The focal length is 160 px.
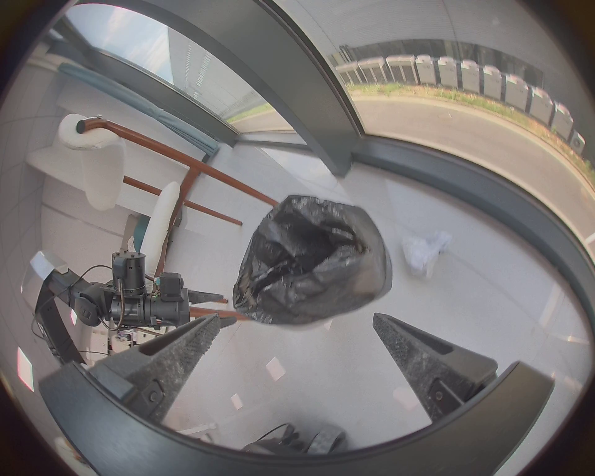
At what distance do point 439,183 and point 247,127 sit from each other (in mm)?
1322

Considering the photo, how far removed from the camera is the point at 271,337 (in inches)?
20.91

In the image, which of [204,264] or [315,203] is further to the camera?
[204,264]

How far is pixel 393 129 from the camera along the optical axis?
36.0cm

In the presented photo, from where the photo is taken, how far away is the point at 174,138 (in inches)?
66.10

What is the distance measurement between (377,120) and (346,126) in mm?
93

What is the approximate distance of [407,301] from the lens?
316 mm

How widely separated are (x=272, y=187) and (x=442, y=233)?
71.3cm

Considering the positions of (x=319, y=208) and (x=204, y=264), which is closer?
(x=319, y=208)

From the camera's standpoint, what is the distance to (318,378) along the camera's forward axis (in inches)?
14.92

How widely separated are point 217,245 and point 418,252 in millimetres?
1049

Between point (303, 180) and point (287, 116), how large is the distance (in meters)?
0.322

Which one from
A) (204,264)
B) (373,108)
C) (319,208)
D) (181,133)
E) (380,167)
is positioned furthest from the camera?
(181,133)

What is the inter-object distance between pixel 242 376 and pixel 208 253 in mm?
806

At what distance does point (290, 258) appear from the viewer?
0.974 feet

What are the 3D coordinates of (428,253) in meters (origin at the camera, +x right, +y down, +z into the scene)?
(0.271, 0.032, 0.270)

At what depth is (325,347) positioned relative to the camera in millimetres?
403

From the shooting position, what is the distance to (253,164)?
1021 mm

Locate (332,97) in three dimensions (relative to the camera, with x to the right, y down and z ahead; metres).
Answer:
(0.098, -0.372, 0.338)

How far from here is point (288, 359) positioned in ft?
1.513

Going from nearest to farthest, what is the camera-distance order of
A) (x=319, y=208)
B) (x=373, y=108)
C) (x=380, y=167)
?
1. (x=319, y=208)
2. (x=373, y=108)
3. (x=380, y=167)

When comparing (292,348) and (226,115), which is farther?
(226,115)

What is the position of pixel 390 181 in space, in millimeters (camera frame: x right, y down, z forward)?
(282, -167, 423)
